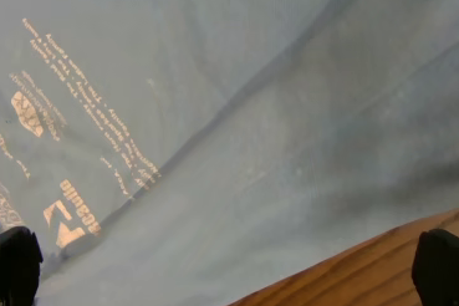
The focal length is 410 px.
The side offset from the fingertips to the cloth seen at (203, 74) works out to 0.5in to the left.
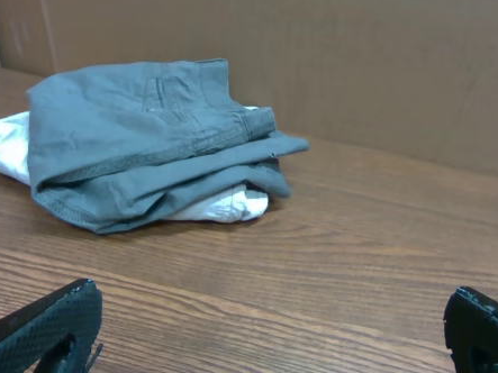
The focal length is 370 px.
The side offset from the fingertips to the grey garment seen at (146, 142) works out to 5.1in to the left.
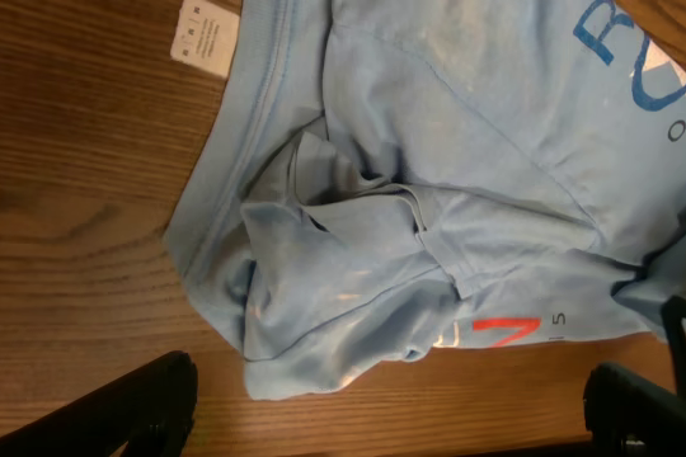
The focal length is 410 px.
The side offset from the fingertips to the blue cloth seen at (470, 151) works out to 1.7in to the right.
